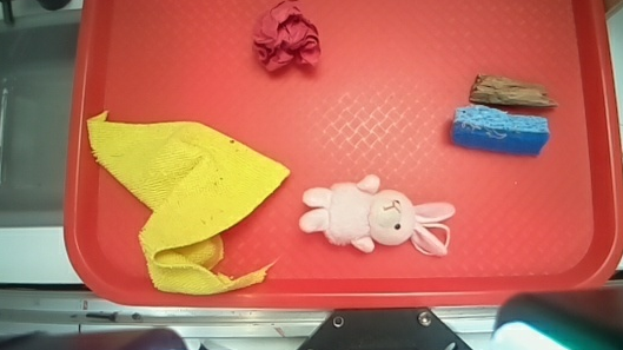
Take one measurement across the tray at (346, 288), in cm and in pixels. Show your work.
True span ≈ 41.5 cm
Edge pixels: (73, 111), (616, 111)
Span in the image = 616 - 73 = 543 px
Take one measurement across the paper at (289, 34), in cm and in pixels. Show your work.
True span ≈ 5.0 cm
Edge pixels: (252, 40), (317, 31)
Span in the image = sqrt((317 - 252)^2 + (40 - 31)^2) = 66 px
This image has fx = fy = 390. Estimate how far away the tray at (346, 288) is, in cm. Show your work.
Depth = focal length * true span / span in the image = 390 * 41.5 / 543 = 29.8 cm
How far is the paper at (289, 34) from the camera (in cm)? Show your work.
Depth = focal length * true span / span in the image = 390 * 5.0 / 66 = 29.5 cm
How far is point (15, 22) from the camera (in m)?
0.31
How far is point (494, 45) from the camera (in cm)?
30.6
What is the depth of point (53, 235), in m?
0.29
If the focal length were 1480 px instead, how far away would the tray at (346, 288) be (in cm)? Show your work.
Depth = focal length * true span / span in the image = 1480 * 41.5 / 543 = 113.1 cm
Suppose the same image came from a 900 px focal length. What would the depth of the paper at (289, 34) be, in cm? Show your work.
Depth = focal length * true span / span in the image = 900 * 5.0 / 66 = 68.2 cm
